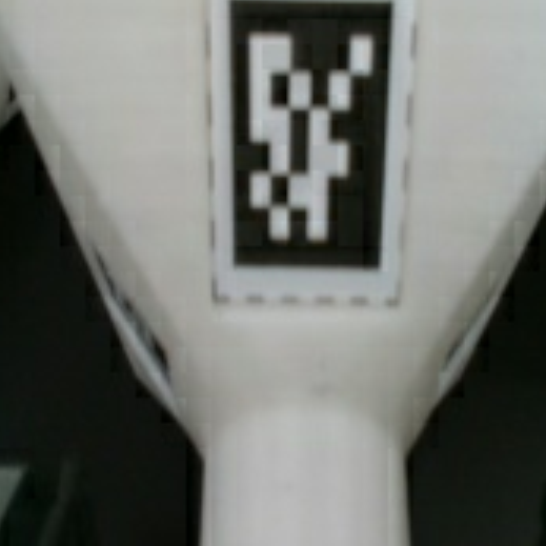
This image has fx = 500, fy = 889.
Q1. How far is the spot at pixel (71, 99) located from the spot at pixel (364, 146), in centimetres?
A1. 3.7 cm

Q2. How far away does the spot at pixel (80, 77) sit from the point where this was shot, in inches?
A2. 2.5 in

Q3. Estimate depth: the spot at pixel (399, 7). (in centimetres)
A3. 5.9 cm

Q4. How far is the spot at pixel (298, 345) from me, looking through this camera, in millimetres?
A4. 69 mm

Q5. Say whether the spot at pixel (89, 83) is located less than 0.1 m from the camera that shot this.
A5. yep

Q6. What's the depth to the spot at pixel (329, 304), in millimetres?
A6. 68 mm

